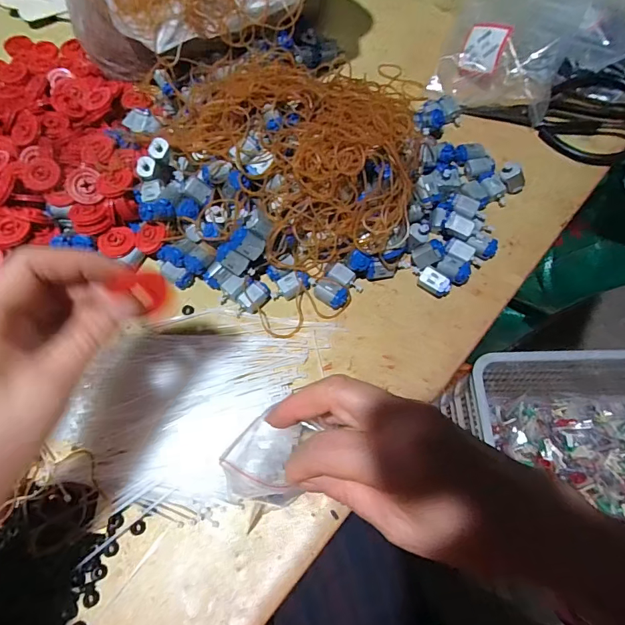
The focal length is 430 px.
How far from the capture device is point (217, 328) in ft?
1.220

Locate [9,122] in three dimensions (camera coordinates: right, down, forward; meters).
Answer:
(-0.299, -0.187, 0.411)

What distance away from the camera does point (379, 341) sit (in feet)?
1.206

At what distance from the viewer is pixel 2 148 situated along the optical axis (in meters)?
0.409

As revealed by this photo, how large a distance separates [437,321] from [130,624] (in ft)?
1.054

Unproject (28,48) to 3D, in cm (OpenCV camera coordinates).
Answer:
(-33.9, -31.4, 49.6)

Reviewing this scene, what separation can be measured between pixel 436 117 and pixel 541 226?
0.149 metres

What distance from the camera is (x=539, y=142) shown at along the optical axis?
44.2 cm

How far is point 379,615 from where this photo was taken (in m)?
0.432

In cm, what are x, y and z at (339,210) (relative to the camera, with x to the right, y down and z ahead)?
(2.1, -8.6, 36.1)

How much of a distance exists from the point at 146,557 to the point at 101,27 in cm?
50.6

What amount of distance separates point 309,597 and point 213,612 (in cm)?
22.7

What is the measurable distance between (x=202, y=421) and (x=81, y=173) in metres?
0.253

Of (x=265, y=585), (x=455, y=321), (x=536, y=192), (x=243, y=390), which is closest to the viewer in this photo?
(x=265, y=585)

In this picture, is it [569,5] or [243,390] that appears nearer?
[243,390]

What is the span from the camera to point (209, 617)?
0.933 ft

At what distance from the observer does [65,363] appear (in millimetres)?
207

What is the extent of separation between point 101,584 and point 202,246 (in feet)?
0.866

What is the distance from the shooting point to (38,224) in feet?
1.242

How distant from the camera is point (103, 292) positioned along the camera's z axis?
0.756 feet

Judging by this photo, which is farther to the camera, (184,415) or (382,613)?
(382,613)

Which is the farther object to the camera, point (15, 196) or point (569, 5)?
point (569, 5)

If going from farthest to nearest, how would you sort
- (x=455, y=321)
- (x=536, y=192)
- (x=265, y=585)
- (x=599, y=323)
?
(x=599, y=323) → (x=536, y=192) → (x=455, y=321) → (x=265, y=585)
